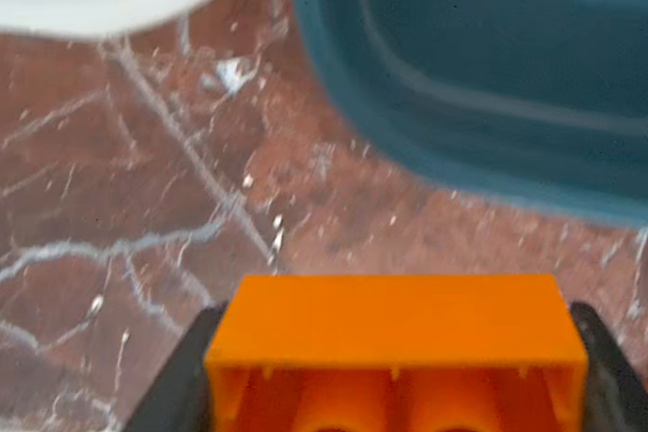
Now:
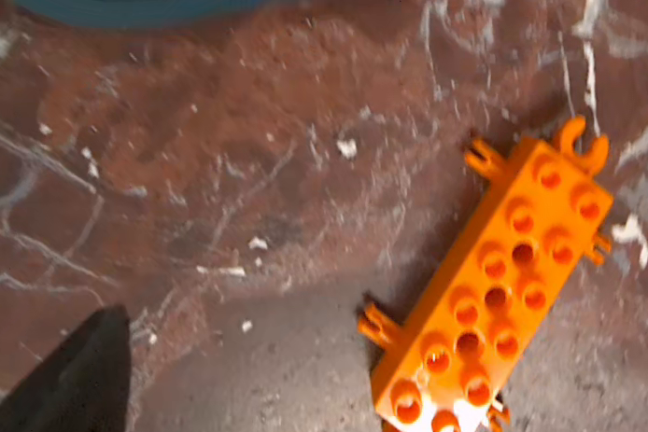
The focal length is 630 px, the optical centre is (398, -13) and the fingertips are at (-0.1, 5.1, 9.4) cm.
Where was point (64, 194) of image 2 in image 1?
[243, 253]
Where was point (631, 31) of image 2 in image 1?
out of view
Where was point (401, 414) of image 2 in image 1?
out of view
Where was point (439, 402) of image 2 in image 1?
out of view
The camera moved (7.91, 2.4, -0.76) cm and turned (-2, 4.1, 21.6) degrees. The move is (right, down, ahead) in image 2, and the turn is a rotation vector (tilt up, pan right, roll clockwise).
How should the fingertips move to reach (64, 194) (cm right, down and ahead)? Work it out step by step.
Same point in image 1: (243, 253)
Lens distortion: small
With the camera's turn undone = (243, 253) rotated by (2, -4.1, -21.6) degrees = (304, 278)
Parallax in x = 304 − 64 = 240 px
Pixels from centre = 304 − 398 = -94 px
Depth = (focal length × move right − pixels from centre × move ahead) / parallax = (630 × 7.91 − (-94) × (-0.76)) / 240 = (4983.3 − 71.44) / 240 = 4911.86 / 240 = 20.5 cm
Right of the camera ≈ -10.9 cm
Down from the camera ≈ 6.3 cm
From the fingertips = (right, down, depth) − fingertips = (-10.9, 6.3, 20.5) − (-0.1, 5.1, 9.4) = (-10.8, 1.2, 11.1) cm
Between the fingers? no
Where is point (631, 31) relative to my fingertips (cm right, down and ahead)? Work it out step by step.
Same point in image 1: out of view, so can't triangulate
Depth by eye ≈ 23.7 cm
Right of the camera ≈ 8.8 cm
Down from the camera ≈ 1.5 cm
From the fingertips = (right, down, depth) − fingertips = (8.8, 1.5, 23.7) − (-0.1, 5.1, 9.4) = (8.9, -3.6, 14.3) cm
Between the fingers? no
